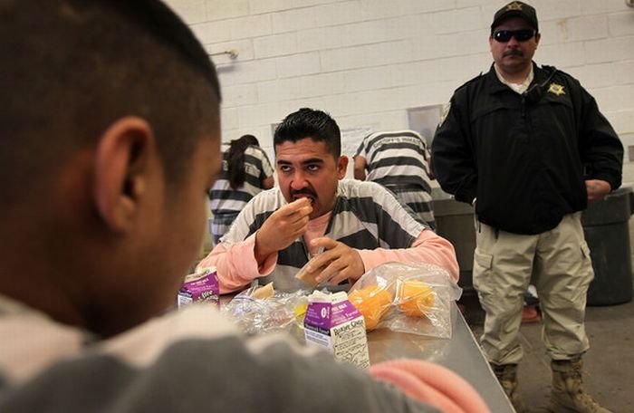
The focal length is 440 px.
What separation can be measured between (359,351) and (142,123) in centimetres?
56

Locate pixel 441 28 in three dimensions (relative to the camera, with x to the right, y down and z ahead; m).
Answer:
(0.93, -1.33, 3.32)

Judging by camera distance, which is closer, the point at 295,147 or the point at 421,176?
the point at 295,147

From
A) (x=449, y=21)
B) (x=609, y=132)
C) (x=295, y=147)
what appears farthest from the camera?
(x=449, y=21)

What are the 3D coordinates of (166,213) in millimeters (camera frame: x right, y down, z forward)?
(-118, 5, 347)

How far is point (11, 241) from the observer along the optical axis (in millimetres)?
278

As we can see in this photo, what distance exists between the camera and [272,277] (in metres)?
1.39

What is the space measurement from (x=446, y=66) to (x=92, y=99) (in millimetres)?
3406

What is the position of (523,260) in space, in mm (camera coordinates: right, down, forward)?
(879, 230, 1898)

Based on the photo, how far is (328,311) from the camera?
0.75 meters

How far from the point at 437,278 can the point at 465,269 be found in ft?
7.75

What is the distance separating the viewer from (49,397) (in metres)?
0.24

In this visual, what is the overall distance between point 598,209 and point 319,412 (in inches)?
116

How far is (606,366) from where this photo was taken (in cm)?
214

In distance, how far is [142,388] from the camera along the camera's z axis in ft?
0.83

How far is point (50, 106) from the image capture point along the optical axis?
286mm

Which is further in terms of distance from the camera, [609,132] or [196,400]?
[609,132]

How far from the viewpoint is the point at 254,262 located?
1.24 meters

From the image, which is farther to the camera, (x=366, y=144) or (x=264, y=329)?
(x=366, y=144)

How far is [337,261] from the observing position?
1.13 metres

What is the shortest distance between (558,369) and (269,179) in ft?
6.16

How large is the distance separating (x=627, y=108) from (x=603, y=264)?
1.23 meters

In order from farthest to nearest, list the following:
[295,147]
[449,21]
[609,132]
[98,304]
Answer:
[449,21]
[609,132]
[295,147]
[98,304]
